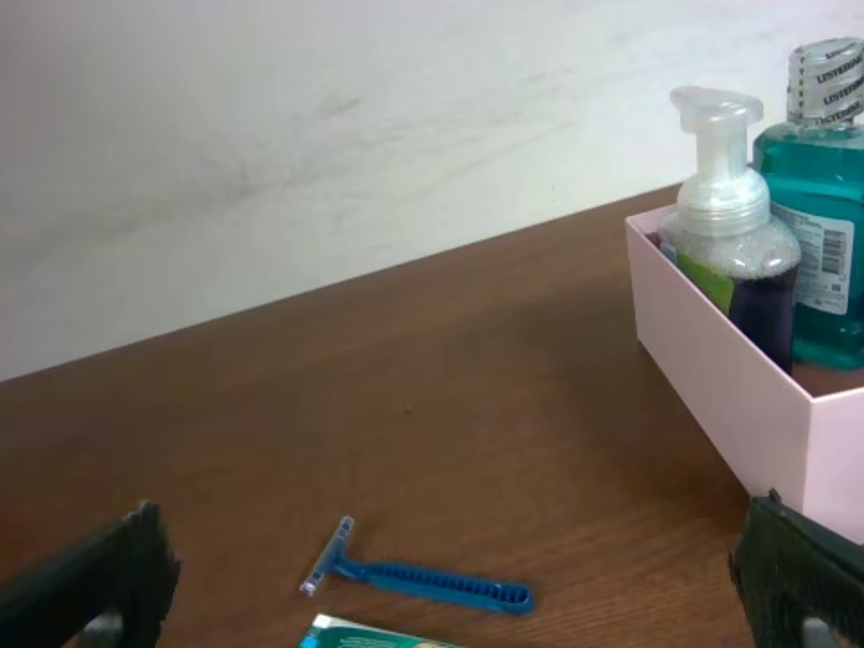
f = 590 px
Question: In normalised coordinates running from -1 at the left edge to +1 at the right edge, is the teal mouthwash bottle seen at (830, 161)'s horizontal coordinate positive or negative?
Answer: Positive.

Question: In a per-half count of items, which half's total, right or left, does the teal mouthwash bottle seen at (830, 161) add to?
Answer: Right.

